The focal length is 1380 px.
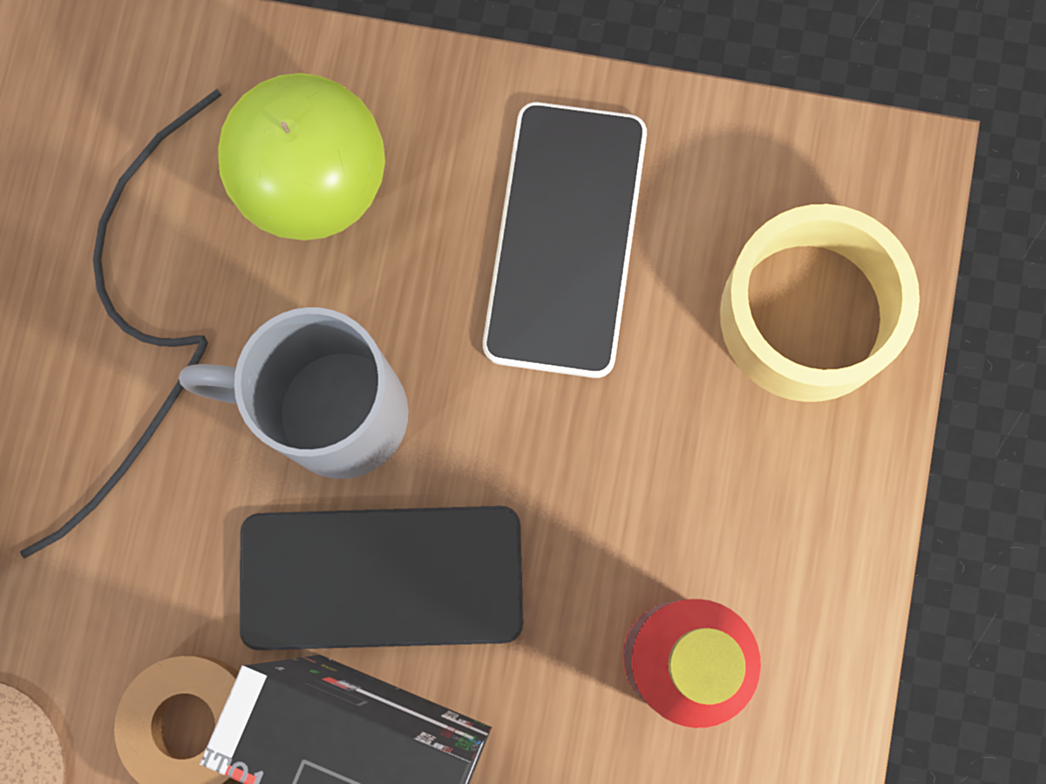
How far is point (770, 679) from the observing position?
0.696m

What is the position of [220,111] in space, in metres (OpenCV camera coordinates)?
(-0.165, -0.153, 0.753)

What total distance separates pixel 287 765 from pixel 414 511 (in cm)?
20.4

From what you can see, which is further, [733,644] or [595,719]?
[595,719]

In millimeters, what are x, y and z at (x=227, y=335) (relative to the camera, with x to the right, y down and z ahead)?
(-157, -30, 732)

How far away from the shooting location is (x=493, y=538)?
0.703 metres

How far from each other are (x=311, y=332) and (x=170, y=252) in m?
0.122

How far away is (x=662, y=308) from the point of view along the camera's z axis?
28.69 inches

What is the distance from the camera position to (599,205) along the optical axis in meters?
0.730

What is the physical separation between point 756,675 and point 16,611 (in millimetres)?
380

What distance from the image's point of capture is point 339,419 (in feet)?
2.359

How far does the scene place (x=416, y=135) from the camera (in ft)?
2.453

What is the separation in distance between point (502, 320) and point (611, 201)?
0.282 feet

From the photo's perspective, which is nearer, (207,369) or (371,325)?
(207,369)

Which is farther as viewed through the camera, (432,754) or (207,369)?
(207,369)

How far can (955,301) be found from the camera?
59.95 inches

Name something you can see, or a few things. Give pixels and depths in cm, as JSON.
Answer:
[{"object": "box", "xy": [337, 729], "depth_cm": 52.3}]

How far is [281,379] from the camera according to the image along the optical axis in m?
0.702
